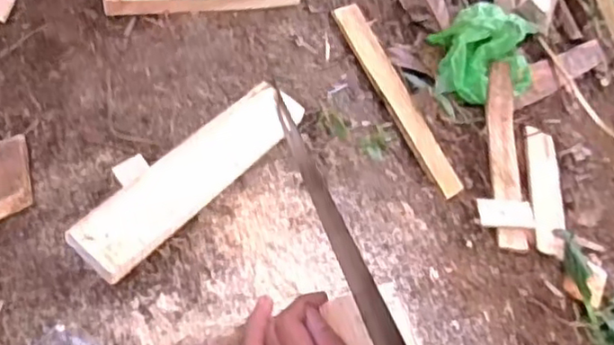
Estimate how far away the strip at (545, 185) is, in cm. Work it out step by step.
Opposite edges: (538, 131), (553, 256)
Actual size ≈ 17.5 cm
Size in the image = sqrt((553 - 538)^2 + (256 - 131)^2) = 126 px
Focal length ≈ 650 px
Depth = focal length * actual size / size in the image = 650 * 17.5 / 126 = 90.3 cm
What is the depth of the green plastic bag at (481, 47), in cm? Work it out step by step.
Opposite edges: (429, 34), (533, 33)
Actual size ≈ 15.4 cm
Size in the image = sqrt((533 - 429)^2 + (34 - 33)^2) = 104 px
Depth = focal length * actual size / size in the image = 650 * 15.4 / 104 = 96.2 cm
